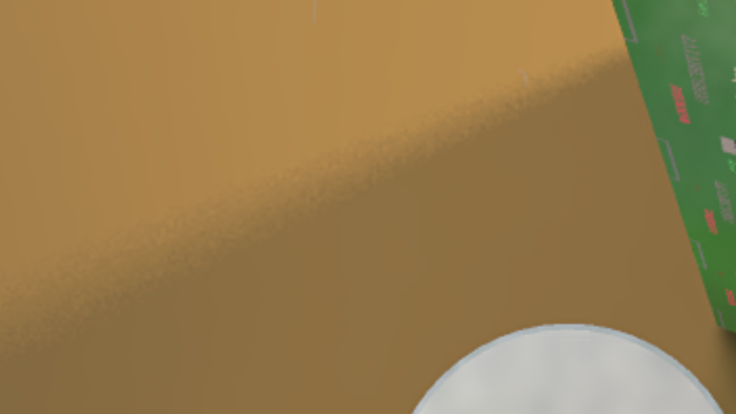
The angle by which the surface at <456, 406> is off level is 63 deg.
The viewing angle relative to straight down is 30 deg.
